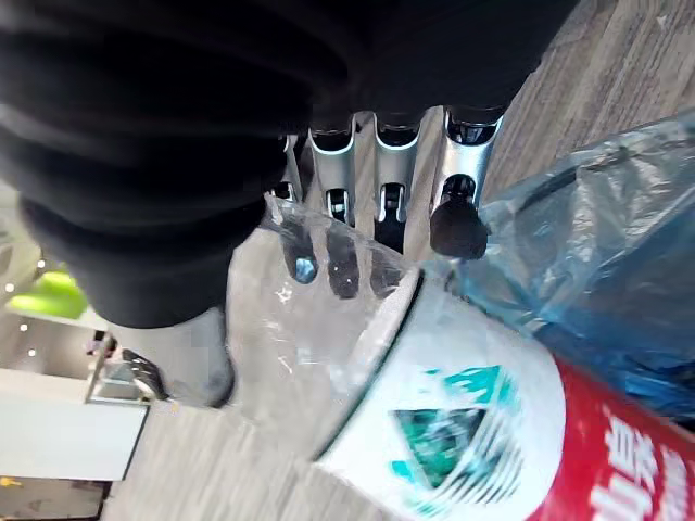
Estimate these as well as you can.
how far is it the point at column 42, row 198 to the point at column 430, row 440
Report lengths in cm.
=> Straight line: 8.8 centimetres.
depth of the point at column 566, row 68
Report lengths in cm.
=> Somewhere near 47.8 centimetres.
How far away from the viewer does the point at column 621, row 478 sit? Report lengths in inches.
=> Its depth is about 3.2 inches.
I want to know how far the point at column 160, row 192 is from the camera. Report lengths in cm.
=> The point at column 160, row 192 sits about 4.7 centimetres away.
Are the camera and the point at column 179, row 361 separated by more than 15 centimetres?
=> no
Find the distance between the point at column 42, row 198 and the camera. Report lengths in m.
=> The point at column 42, row 198 sits about 0.047 metres away.
